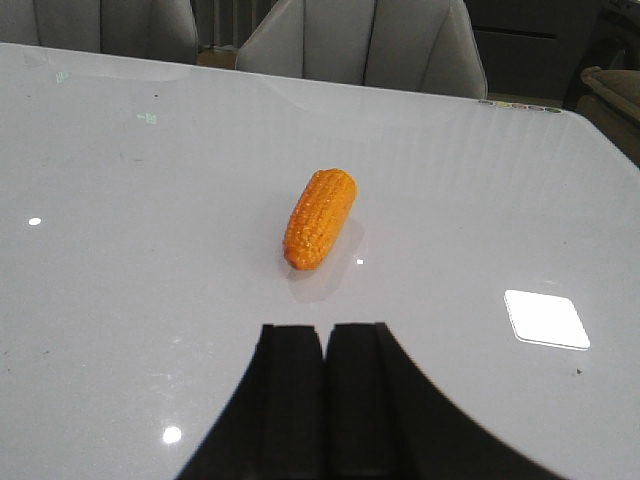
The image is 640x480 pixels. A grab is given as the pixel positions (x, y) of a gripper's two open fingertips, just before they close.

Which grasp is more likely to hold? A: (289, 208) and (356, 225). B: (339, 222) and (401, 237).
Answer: A

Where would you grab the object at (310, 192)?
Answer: [[282, 222], [350, 240]]

